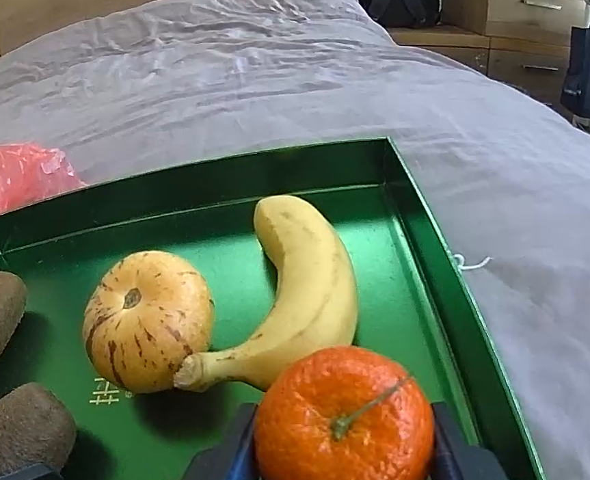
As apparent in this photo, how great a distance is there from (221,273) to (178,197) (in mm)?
75

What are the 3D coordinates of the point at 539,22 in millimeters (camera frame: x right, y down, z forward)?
(869, -861, 1234)

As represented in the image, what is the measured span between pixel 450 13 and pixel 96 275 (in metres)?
1.715

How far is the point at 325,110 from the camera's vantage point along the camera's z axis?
367mm

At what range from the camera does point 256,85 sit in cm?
48.2

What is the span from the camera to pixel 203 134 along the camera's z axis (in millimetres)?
352

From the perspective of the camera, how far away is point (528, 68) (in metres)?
1.339

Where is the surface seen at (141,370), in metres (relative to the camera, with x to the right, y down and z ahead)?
(-0.053, 0.042, 0.131)

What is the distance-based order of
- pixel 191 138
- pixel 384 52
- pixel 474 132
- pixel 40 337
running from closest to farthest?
pixel 40 337, pixel 474 132, pixel 191 138, pixel 384 52

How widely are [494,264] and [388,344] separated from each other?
0.227ft

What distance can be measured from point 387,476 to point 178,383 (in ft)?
0.240

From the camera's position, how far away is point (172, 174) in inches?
9.75

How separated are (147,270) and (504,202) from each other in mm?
193

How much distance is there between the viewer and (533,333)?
14.7cm

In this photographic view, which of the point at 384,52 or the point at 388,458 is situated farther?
the point at 384,52

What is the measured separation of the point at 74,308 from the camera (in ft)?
0.671

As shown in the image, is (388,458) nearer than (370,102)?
Yes

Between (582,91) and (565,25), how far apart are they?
1.152ft

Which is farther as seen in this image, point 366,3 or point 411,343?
point 366,3

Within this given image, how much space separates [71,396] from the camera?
0.158 metres

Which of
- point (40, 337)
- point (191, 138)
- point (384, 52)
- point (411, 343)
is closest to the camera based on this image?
point (411, 343)

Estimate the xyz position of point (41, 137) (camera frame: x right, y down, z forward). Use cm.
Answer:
(-33.9, -14.7, 47.8)

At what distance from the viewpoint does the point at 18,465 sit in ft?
0.352
